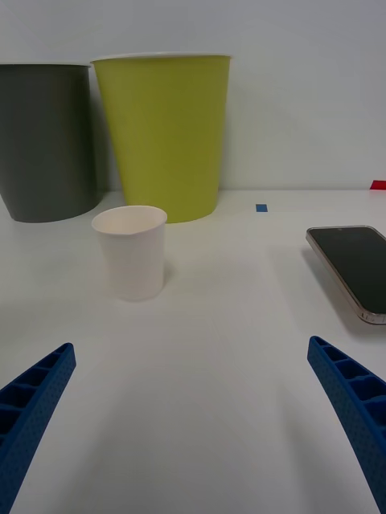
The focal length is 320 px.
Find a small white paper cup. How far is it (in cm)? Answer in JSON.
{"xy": [131, 253], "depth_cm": 28.7}
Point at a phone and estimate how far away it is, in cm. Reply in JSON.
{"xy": [353, 265], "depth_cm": 30.1}
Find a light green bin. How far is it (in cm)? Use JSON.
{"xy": [164, 128], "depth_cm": 42.6}
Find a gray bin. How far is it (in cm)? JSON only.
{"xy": [44, 144], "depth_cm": 46.4}
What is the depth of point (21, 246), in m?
0.446
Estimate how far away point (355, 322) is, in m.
0.285
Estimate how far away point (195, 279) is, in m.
0.358
